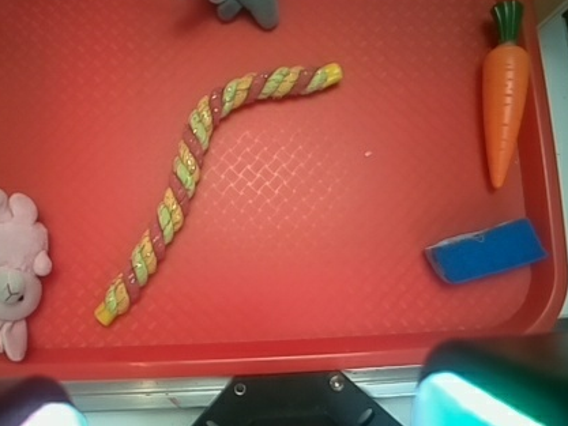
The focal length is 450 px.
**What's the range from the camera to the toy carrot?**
29.7 centimetres.

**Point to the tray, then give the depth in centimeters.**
(388,187), 30.4 centimetres

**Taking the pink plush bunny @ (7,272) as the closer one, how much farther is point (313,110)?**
Close to 5.3 centimetres.

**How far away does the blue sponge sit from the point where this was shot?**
It's roughly 28.4 centimetres from the lens.

